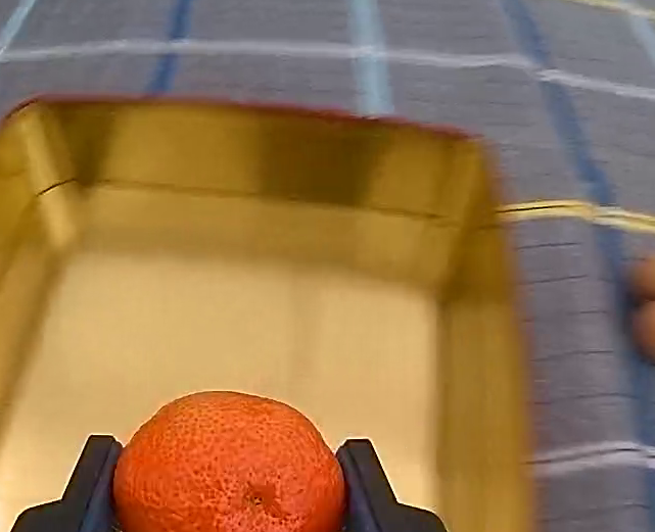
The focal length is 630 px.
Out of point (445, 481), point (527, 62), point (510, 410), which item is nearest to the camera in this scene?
point (510, 410)

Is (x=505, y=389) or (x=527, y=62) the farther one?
(x=527, y=62)

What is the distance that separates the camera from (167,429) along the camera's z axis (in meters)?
0.10

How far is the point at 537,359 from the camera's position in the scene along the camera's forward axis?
22.0 cm

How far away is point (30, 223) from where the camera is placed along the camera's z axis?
227 mm

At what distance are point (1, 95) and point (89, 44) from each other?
0.191ft

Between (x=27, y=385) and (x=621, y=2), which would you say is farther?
(x=621, y=2)

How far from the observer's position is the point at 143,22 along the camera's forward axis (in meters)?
0.33

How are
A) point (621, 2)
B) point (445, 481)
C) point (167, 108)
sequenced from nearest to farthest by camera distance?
point (445, 481) < point (167, 108) < point (621, 2)

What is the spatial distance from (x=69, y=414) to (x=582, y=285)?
0.20m

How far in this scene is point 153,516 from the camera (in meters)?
0.09

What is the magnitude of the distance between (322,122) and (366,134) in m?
0.02

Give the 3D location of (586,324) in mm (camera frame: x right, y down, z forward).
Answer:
(100, 21, 226)

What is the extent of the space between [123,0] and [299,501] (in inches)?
13.25

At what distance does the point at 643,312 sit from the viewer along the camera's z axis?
0.22 meters

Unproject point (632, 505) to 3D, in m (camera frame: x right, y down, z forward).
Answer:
(0.104, 0.076, 0.180)

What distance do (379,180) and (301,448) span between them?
149 mm

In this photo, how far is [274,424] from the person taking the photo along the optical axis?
10.5 centimetres

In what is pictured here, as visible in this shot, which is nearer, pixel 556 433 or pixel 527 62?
pixel 556 433

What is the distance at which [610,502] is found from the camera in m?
0.18

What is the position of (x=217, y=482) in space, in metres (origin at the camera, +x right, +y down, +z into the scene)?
(-0.017, 0.034, 0.094)

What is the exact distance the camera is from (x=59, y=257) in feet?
0.74

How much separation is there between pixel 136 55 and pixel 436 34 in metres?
0.17
